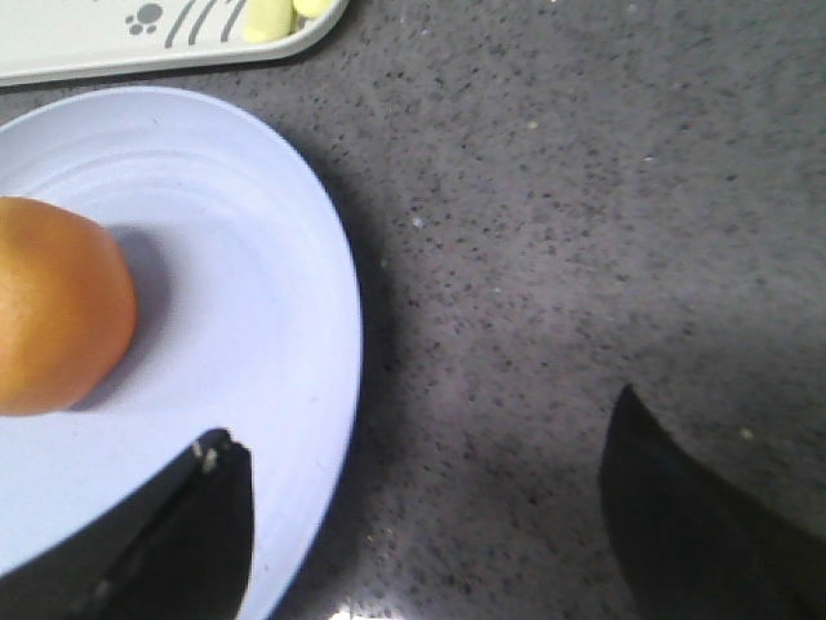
Query: To slide the orange seen at (67, 291) away from the centre of the photo, which side of it should you push on, left or right?
Result: right
Query: Taking x to grow rightward, would the offset dx = x_object - x_centre for the plate seen at (225, 225) be negative or positive?
Result: negative
